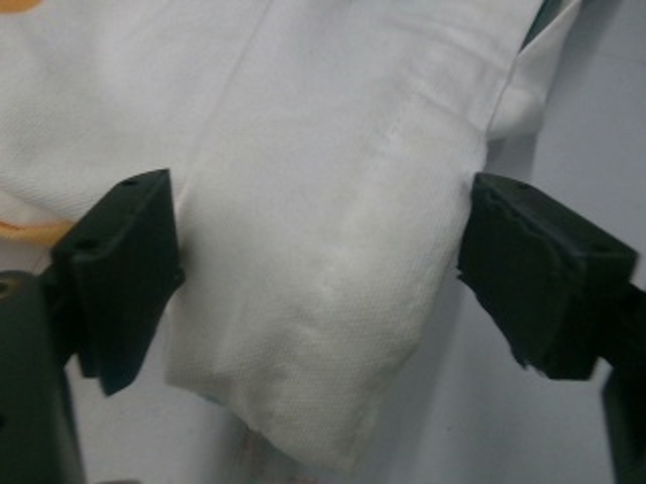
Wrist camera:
**For the spot at 275,87 and the spot at 108,269, whose distance to the camera is larger?**
the spot at 275,87

**Please give distance of the spot at 441,331 from the bag @ 307,152.**
7.6 cm

**Less than 17 cm from the camera: is that where the bag @ 307,152 is? Return a boolean.**
true

**Work out how far the spot at 332,372 is from the camera's viewpoint.**
9.4 cm

**Tell me how far into the scene the spot at 457,232 sits, measured from the camera.**
10.1 cm

**Checking: how far is the spot at 289,464 from my camera right now?**
13.0 cm

